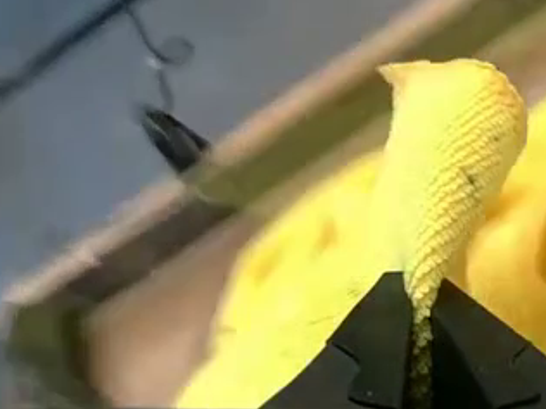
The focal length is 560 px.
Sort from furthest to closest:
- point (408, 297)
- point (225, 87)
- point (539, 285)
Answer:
point (225, 87), point (539, 285), point (408, 297)

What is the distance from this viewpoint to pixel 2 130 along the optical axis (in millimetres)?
1882

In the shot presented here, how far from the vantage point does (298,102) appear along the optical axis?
300 millimetres

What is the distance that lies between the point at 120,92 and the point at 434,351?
5.666 feet

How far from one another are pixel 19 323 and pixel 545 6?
0.33 metres

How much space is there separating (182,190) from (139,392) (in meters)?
0.11

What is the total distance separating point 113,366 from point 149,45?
5.026ft

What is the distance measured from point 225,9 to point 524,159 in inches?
60.64

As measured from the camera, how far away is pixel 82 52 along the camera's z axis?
6.014 feet

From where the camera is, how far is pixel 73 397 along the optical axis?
308mm

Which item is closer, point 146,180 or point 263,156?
point 263,156

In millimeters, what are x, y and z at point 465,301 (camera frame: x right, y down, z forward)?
(31, 16, 86)

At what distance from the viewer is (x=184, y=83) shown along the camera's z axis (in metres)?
1.61

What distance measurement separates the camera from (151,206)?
32.7 cm

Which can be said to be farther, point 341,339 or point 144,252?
point 144,252

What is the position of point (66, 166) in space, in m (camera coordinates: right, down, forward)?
(-0.579, -0.108, 1.712)

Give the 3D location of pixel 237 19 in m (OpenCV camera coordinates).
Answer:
(-0.093, -0.517, 1.600)

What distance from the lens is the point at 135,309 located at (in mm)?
318

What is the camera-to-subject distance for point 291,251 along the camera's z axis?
0.747ft

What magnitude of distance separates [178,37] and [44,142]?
0.51 m

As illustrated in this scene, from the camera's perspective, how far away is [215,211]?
12.14 inches

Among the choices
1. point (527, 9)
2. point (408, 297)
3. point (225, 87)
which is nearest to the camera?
point (408, 297)

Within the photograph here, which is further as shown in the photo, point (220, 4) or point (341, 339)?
point (220, 4)
